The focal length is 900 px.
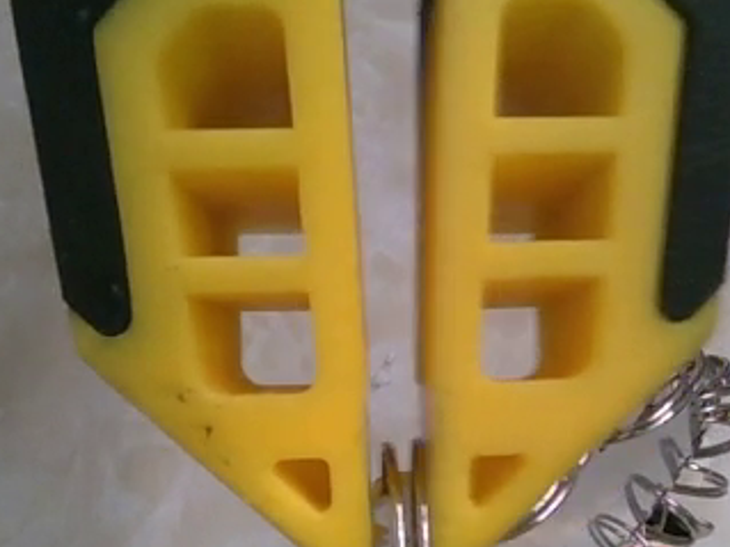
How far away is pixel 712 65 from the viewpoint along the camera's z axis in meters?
0.073

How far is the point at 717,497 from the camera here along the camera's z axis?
29.8 cm

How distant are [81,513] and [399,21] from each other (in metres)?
0.270

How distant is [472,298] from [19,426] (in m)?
0.295

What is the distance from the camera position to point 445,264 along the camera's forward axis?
3.05 inches

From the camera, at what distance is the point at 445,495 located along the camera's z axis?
8.3 cm

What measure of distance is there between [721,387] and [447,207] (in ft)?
0.905

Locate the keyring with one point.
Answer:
(413, 541)

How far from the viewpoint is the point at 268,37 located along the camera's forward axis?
0.077 meters

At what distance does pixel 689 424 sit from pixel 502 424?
0.841 feet

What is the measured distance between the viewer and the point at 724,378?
1.053ft

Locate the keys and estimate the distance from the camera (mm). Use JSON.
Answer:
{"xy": [655, 520], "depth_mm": 294}

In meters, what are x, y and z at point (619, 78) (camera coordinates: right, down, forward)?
(0.021, -0.016, 0.074)

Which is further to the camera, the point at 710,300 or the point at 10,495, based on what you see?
the point at 10,495

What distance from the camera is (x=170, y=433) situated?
82mm

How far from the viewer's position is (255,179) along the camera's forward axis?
78 millimetres

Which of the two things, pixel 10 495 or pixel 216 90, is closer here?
pixel 216 90

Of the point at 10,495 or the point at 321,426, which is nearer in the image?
the point at 321,426

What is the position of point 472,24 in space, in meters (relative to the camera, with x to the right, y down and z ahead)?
(0.009, -0.020, 0.072)
